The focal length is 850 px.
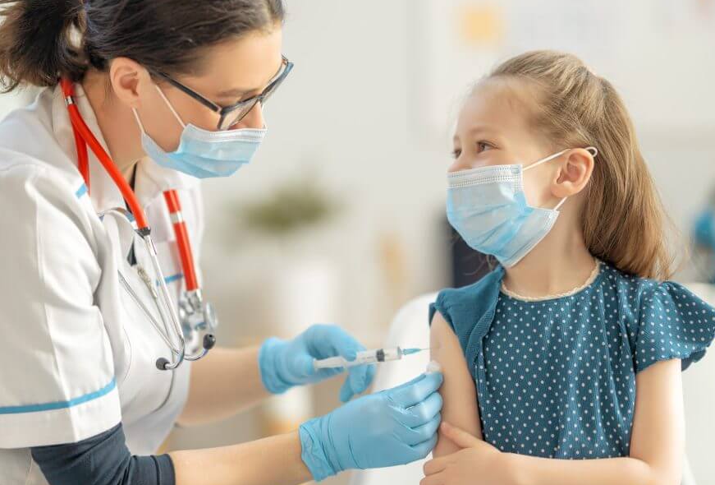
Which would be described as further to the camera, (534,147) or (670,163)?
(670,163)

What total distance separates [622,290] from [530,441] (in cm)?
26

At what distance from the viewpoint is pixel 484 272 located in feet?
8.81

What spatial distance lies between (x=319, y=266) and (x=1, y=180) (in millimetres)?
1681

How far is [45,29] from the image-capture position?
1.31 metres

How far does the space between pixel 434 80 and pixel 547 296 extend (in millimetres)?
1736

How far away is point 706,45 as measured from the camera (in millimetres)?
2842

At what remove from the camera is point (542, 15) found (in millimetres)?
2869

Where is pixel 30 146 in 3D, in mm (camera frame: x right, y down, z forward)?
(-481, -141, 1256)

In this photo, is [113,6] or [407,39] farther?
[407,39]

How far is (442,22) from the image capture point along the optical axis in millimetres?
2909

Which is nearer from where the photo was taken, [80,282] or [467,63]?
[80,282]

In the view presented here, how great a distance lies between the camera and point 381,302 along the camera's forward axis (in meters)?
2.94

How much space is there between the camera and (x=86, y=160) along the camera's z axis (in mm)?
1319

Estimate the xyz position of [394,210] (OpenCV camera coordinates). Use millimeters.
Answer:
(129, -113, 2972)

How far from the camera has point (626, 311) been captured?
1.25 metres

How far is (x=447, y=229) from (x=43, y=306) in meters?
1.90

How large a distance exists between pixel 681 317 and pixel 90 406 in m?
0.86

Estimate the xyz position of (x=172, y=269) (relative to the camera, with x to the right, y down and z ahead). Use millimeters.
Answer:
(-341, 49, 1575)

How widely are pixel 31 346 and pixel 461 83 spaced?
205 centimetres

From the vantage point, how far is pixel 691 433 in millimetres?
1645
